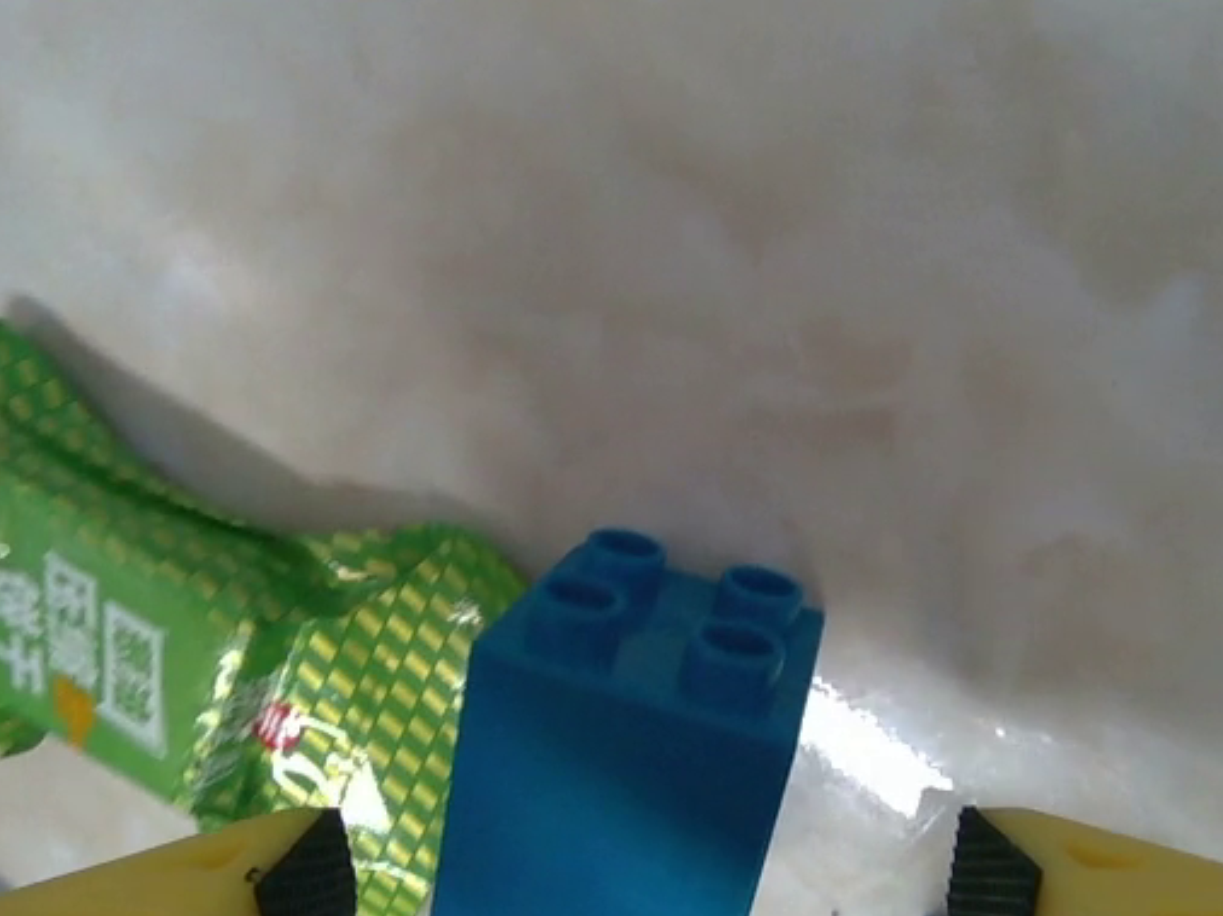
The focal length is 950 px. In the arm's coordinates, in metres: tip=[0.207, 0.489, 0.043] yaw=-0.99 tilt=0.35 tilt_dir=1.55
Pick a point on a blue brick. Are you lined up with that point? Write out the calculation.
Blue brick: pixel (639, 690)
Going straight down, the gripper lands at: (654, 855)
Offset right in the image ≈ -0.001 m
Offset up in the image ≈ 0.019 m
Image right, in the arm's axes = (cos(yaw), sin(yaw)) = (cos(-0.99), sin(-0.99)) = (0.549, -0.836)
Image up, in the arm's axes = (-sin(yaw), cos(yaw)) = (0.836, 0.549)
Move = offset right · image right + offset up · image up = -0.001 · (0.549, -0.836) + 0.019 · (0.836, 0.549) = (0.015, 0.011) m
Goal = tip + move = (0.207, 0.489) + (0.015, 0.011) = (0.222, 0.500) m
Length of the move = √(0.015² + 0.011²) = 0.019 m
Lined up (within 0.02 m)? 0.019 < 0.02, so yes
